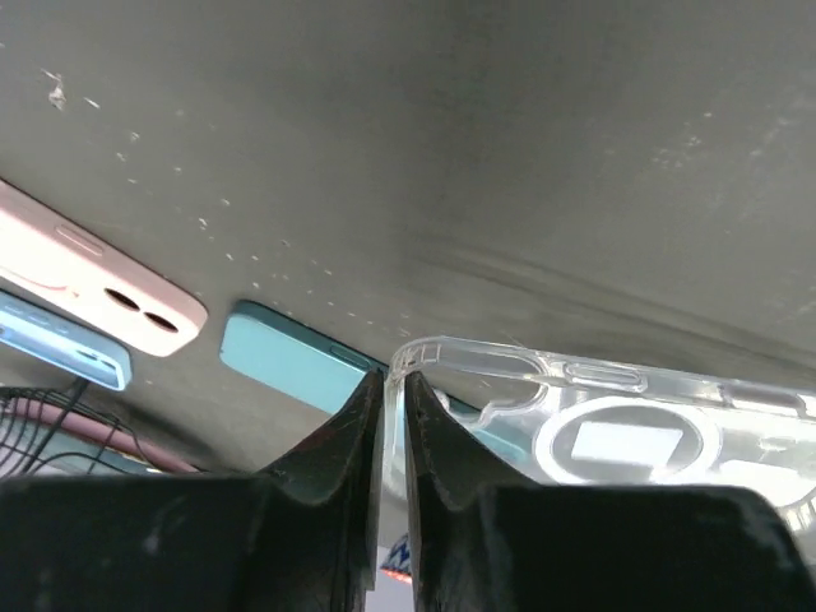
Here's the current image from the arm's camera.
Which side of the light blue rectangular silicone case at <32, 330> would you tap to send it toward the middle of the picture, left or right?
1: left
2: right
1
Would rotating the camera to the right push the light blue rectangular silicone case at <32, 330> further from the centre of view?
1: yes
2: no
1
